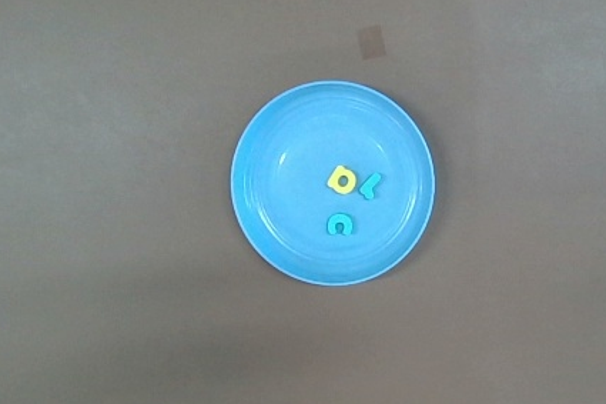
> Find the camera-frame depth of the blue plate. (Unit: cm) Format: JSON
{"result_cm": 54.6}
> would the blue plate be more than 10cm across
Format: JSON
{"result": true}
